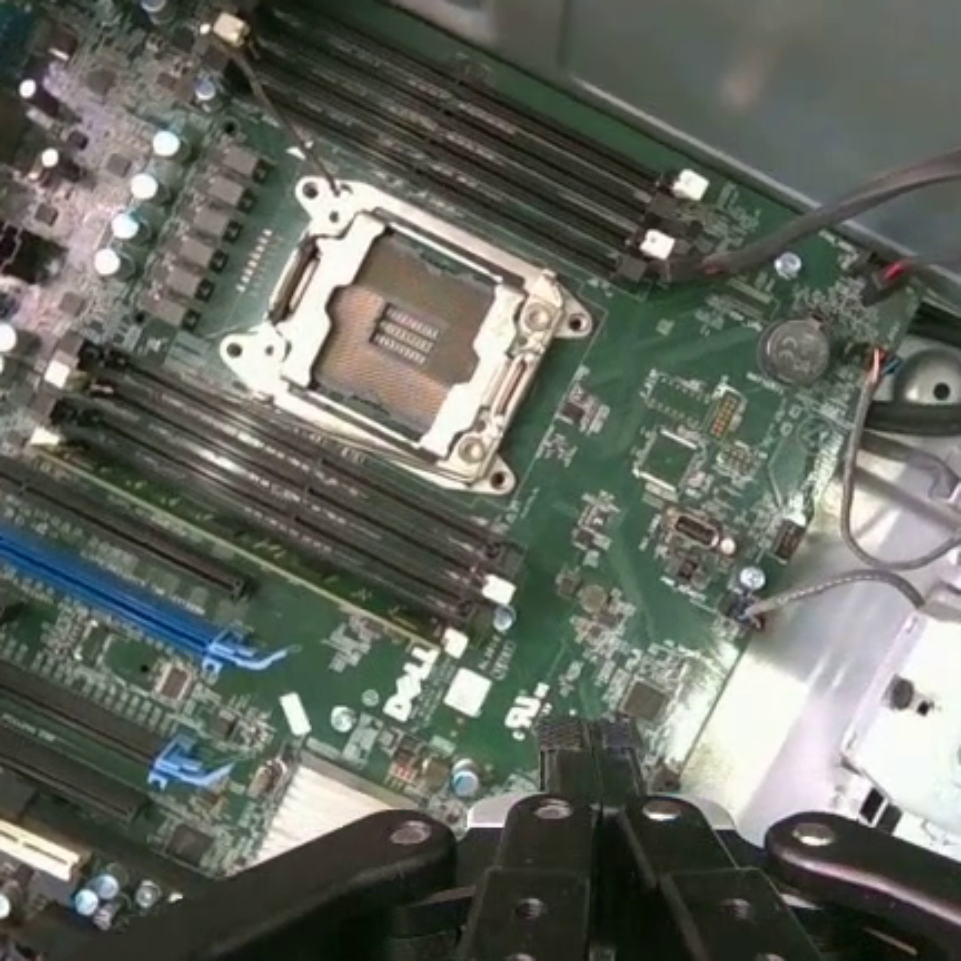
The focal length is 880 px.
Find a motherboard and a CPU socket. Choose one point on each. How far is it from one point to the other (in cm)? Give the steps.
Motherboard: at (308, 454), depth ≈ 27.8 cm
CPU socket: at (408, 332), depth ≈ 28.1 cm
Difference in the image plane ≈ 5.0 cm
Depth difference = 28.1 − 27.8 = 0.3 cm
Distance = √(difference in the image plane² + depth difference²) = √(5.0² + 0.3²) = 5.0 cm
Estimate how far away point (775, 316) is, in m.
0.284
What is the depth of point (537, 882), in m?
0.088
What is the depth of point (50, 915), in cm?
28.3
